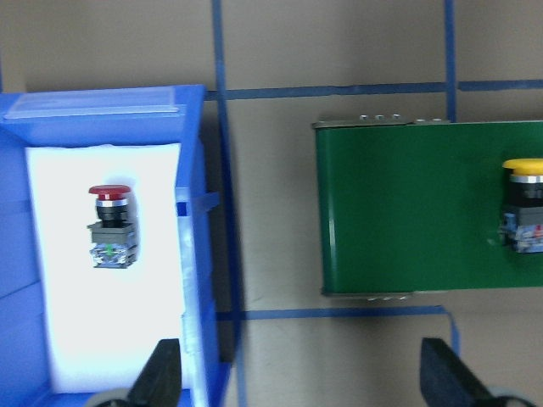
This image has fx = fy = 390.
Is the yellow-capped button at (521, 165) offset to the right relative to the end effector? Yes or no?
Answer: Yes.
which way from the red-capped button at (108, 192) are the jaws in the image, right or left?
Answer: right
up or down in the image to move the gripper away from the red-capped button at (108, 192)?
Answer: down
